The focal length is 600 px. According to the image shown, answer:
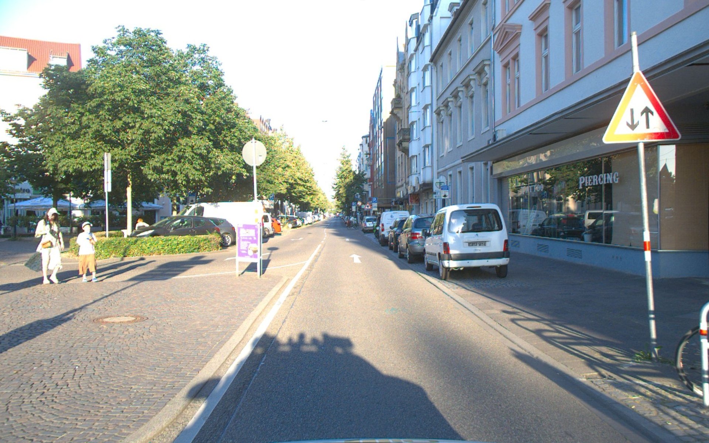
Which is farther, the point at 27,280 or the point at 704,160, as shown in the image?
the point at 27,280

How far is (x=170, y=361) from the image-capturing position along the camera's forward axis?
6.28 meters

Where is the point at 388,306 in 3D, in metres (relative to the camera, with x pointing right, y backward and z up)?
(0.49, -10.52, -1.50)

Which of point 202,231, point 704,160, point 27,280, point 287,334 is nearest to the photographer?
point 287,334

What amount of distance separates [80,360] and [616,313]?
7.45 metres

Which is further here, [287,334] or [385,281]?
[385,281]

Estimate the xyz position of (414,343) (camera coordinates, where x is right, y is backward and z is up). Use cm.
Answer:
(68, -745, -150)

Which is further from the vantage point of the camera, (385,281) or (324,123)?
(324,123)

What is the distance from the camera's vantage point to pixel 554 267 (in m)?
16.2

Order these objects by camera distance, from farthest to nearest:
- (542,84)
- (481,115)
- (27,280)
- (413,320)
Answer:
(481,115)
(542,84)
(27,280)
(413,320)

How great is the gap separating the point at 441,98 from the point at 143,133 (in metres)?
21.2

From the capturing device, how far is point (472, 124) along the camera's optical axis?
31279 millimetres

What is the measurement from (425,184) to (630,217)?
27.7 meters

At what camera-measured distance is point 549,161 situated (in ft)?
62.3

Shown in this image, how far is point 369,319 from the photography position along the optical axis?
913cm

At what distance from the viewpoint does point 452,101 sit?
3450 cm

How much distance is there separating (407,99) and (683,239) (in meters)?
46.7

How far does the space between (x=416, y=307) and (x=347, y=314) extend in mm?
1461

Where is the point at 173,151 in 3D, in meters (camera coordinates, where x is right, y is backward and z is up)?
(-8.56, -27.25, 2.91)

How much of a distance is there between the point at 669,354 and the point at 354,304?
17.8 feet

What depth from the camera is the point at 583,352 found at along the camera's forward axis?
6.86 metres

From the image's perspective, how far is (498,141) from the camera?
2377 cm

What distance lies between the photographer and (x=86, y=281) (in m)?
13.5
